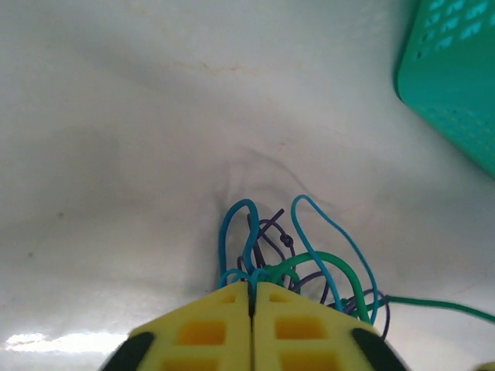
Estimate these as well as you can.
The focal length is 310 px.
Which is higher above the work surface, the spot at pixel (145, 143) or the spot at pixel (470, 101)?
The spot at pixel (470, 101).

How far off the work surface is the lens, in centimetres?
Approximately 13 cm.

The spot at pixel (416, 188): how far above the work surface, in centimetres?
Approximately 0 cm.

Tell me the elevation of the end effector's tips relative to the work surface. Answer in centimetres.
Approximately 5 cm.

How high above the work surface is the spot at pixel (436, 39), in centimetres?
Approximately 3 cm.

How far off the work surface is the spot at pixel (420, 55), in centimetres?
Approximately 2 cm.

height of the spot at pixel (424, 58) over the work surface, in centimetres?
Approximately 2 cm.

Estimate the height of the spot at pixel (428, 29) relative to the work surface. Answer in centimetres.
Approximately 2 cm.

